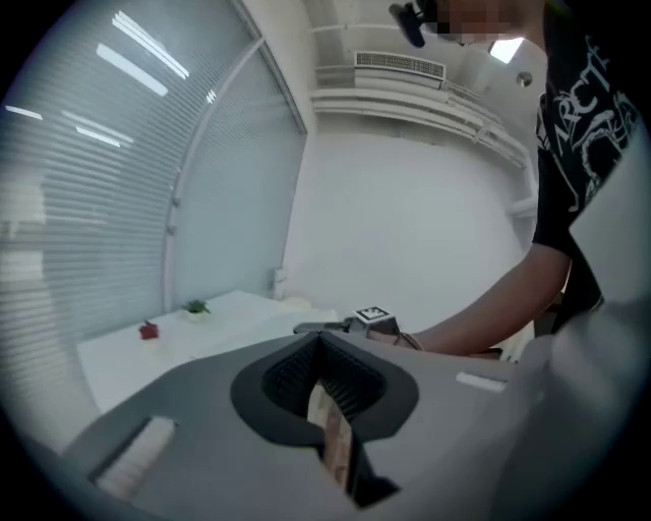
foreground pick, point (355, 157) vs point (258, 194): Point (258, 194)
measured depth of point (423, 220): 1.7 metres
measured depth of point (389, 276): 1.7 metres
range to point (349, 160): 1.8 metres
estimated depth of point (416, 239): 1.7 metres
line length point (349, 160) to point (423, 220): 1.2 metres
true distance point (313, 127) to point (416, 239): 2.0 metres
